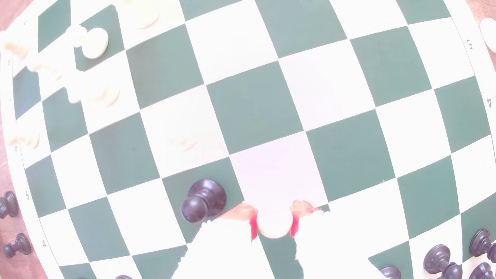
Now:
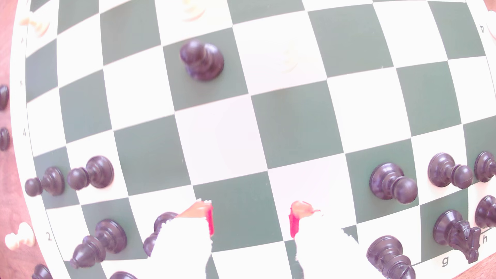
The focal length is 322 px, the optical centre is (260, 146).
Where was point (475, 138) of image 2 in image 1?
[473, 220]
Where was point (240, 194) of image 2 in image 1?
out of view
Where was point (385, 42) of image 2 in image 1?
[386, 152]
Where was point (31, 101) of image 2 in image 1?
[43, 215]
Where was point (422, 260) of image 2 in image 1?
out of view
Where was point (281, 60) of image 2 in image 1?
[282, 189]
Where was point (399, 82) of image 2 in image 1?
[399, 191]
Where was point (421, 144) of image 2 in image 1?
[419, 242]
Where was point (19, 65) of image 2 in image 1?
[20, 175]
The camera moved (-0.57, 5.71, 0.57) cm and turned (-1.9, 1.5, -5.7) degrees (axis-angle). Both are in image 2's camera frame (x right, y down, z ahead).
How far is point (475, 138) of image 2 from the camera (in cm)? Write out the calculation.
Match in image 1: (473, 220)
Lens distortion: too large to triangulate
Estimated depth ~ 14.5 cm
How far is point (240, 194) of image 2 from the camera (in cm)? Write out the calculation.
Match in image 1: out of view, so can't triangulate
Estimated depth ~ 15.1 cm
